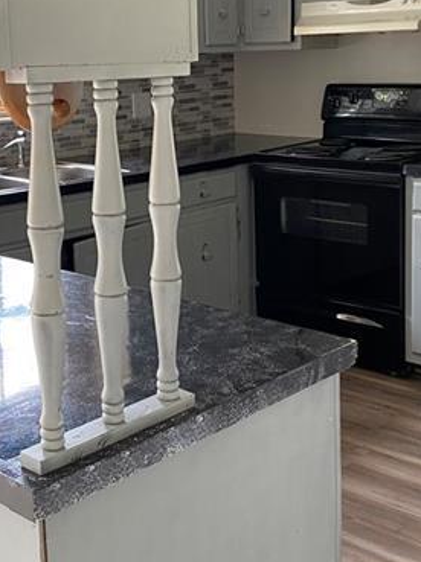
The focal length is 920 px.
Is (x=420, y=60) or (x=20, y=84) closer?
(x=20, y=84)

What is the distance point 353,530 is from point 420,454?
553 mm

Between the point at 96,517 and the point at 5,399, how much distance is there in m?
0.22

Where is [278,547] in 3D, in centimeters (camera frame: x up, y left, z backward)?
(-40, -10, -142)

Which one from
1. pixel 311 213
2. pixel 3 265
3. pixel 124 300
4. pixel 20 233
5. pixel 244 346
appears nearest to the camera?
pixel 124 300

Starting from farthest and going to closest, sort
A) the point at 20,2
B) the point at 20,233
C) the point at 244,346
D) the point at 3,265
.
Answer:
the point at 20,233
the point at 3,265
the point at 244,346
the point at 20,2

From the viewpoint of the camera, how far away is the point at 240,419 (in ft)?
4.07

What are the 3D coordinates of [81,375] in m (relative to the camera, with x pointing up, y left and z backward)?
(-0.13, 0.18, -1.31)

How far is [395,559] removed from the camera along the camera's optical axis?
2.45 m

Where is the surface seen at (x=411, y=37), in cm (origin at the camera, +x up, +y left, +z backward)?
(106, -87, -393)

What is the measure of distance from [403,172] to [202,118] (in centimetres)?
139

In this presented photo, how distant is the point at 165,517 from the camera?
4.01 ft

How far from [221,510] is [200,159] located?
100 inches

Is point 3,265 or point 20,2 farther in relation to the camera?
point 3,265

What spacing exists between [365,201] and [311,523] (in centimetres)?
226

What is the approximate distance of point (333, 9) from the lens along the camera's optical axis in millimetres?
3832

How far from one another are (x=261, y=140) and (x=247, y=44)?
1.50 ft

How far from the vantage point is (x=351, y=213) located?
11.9 ft

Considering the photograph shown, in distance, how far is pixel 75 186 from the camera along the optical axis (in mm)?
3089

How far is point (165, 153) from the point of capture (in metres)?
1.10

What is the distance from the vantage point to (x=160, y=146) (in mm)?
1097

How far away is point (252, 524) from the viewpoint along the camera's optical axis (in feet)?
4.46

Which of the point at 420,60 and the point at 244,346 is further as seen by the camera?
the point at 420,60
